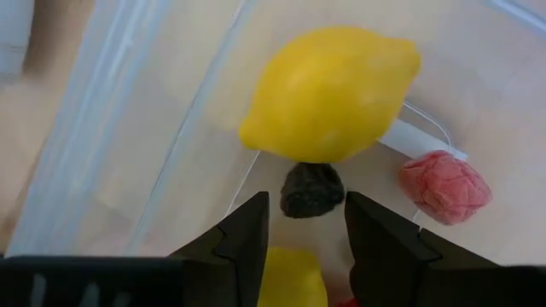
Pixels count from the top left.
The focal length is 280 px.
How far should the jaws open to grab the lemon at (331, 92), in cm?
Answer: I'd estimate 4.7 cm.
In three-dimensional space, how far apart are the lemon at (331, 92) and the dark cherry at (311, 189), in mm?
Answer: About 35 mm apart.
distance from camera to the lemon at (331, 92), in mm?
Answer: About 81 mm.
